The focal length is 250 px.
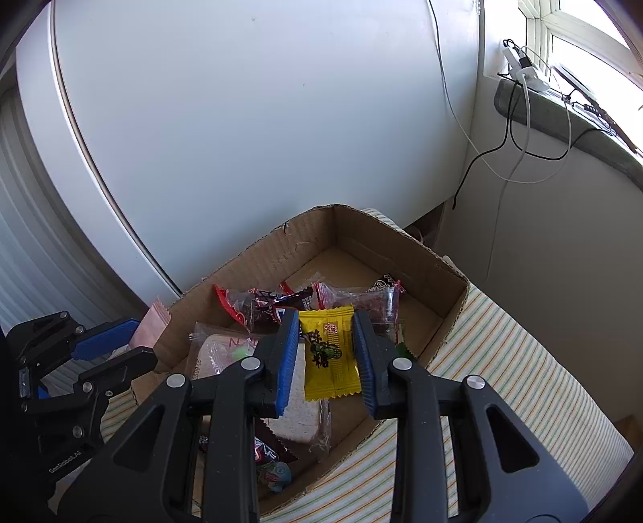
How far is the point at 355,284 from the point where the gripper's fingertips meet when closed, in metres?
0.127

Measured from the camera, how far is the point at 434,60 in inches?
10.33

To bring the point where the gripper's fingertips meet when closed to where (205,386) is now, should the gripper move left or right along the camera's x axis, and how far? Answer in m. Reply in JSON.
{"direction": "left", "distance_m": 0.041}

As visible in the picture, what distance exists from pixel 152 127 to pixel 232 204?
4.62 inches

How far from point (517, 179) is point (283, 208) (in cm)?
44.8

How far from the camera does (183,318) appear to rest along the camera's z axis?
0.629 ft

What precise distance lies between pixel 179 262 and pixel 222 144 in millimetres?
135

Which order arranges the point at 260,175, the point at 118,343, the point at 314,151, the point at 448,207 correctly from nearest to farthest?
the point at 118,343
the point at 260,175
the point at 314,151
the point at 448,207

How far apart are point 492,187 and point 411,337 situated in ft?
1.345

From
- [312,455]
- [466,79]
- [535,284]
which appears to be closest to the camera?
[312,455]

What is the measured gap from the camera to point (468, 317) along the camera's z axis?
0.700ft

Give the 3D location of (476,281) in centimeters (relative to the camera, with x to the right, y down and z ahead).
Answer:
(40.0, 7.0, 55.5)

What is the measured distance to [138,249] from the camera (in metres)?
0.195

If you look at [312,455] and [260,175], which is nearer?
[312,455]

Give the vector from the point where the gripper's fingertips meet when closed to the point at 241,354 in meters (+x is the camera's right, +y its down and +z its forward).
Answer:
(-0.061, 0.036, 0.033)

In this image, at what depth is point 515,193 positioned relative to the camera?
0.378 metres

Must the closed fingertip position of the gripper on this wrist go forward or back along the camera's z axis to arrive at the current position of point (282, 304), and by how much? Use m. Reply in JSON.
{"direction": "forward", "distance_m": 0.041}

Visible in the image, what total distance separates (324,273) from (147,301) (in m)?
0.207

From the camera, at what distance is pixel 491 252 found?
48.5 cm

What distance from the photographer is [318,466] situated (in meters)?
0.121

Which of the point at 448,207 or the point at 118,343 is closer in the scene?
the point at 118,343

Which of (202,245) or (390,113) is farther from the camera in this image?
(390,113)

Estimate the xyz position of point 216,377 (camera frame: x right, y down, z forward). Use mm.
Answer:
(-37, 43, 73)

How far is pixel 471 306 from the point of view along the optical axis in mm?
221

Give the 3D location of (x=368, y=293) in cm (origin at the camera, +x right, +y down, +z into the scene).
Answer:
(3.5, 3.0, 19.0)

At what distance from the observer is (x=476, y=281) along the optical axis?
0.557 metres

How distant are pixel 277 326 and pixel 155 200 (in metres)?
0.160
